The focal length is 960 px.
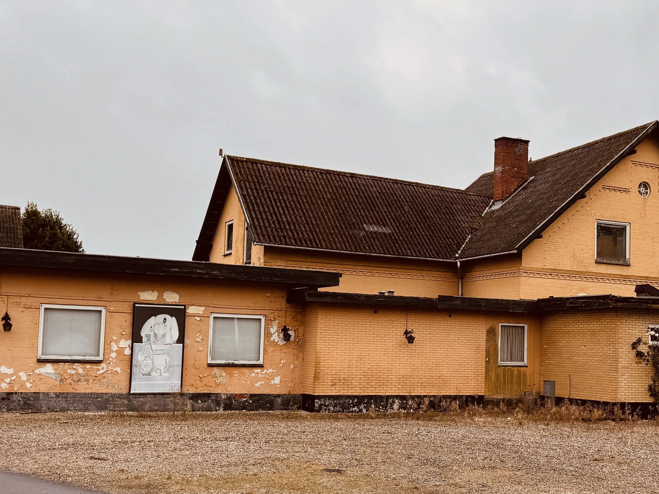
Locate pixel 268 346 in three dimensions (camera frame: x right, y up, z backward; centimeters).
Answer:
(-145, -242, -2336)

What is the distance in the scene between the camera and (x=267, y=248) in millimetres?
28609

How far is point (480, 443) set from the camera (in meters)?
16.5

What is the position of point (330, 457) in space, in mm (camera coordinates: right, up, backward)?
(20, -3106, -14116)

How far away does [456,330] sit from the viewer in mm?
24546

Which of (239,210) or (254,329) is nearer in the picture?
(254,329)

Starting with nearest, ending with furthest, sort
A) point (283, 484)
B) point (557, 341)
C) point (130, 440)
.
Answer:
point (283, 484) → point (130, 440) → point (557, 341)

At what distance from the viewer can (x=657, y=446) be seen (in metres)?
16.4

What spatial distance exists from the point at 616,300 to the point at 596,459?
28.7ft

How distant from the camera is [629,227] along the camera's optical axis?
29.9 m

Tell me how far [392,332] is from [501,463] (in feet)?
33.6

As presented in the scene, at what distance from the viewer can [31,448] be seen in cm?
1477

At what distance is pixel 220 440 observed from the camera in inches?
639

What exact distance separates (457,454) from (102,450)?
5359 mm

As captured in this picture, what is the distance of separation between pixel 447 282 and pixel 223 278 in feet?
35.6

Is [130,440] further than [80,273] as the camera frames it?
No

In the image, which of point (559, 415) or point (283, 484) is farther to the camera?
point (559, 415)

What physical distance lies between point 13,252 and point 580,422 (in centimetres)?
1273

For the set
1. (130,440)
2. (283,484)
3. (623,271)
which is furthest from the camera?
(623,271)

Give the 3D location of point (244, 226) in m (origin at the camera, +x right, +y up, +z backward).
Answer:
(-2.62, 0.60, -30.76)

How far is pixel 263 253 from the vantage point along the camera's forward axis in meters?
29.0

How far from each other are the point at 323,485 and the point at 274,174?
827 inches

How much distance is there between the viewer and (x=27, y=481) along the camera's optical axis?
37.7ft
